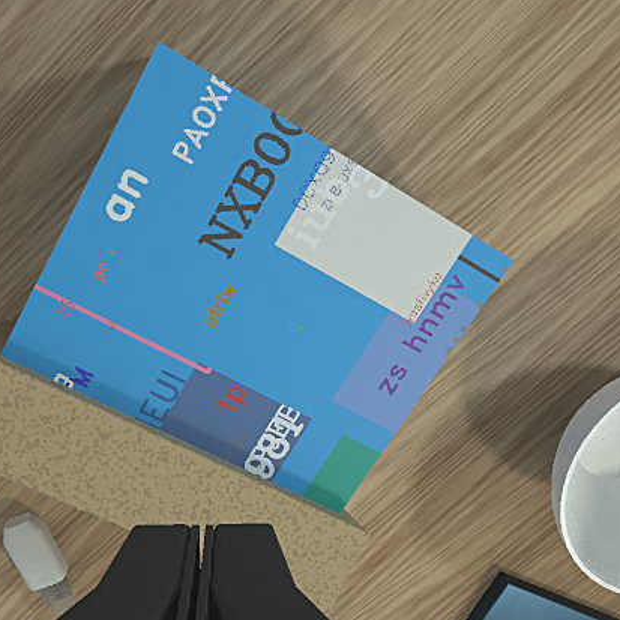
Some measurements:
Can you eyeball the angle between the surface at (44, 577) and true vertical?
89 deg
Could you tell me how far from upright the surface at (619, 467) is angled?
89 deg
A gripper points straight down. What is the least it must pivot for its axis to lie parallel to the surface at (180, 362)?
90 deg
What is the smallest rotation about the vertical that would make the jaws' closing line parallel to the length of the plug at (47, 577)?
71 deg
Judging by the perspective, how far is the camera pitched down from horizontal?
70 deg
